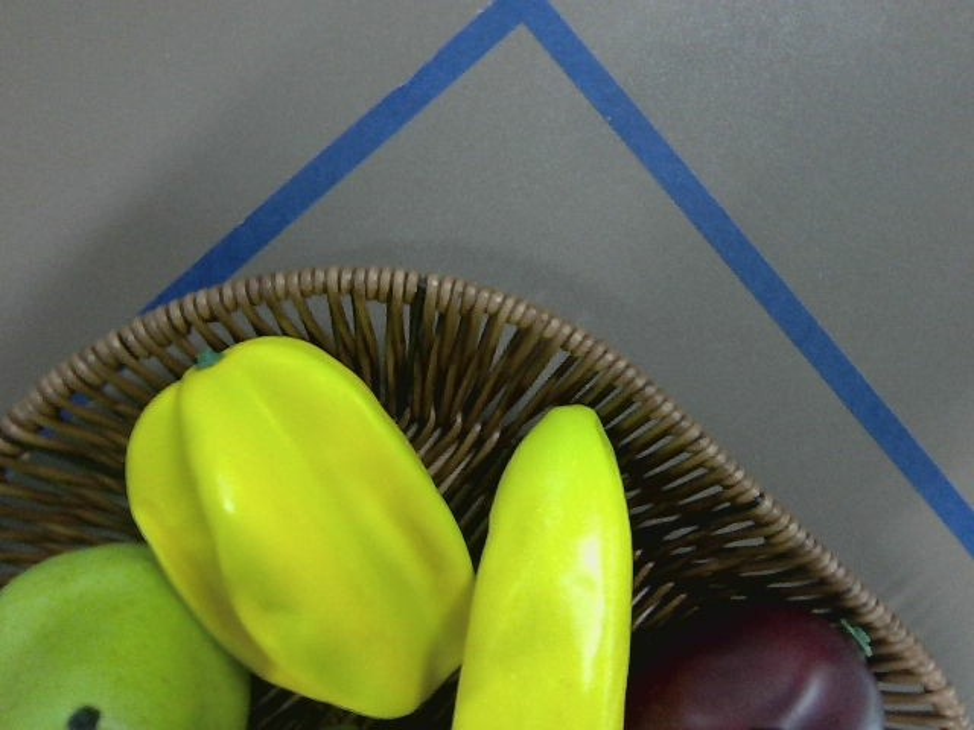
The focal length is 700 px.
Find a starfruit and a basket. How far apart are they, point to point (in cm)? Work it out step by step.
Starfruit: at (289, 510), depth ~ 15.0 cm
Basket: at (464, 361), depth ~ 19.7 cm
Difference in the image plane ~ 4.8 cm
Depth difference = 19.7 - 15.0 = 4.7 cm
Total distance = sqrt(difference in the image plane**2 + depth difference**2) = sqrt(4.8**2 + 4.7**2) = 6.7 cm
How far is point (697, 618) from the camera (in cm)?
19.1
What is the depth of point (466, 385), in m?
0.20
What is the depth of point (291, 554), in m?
0.15
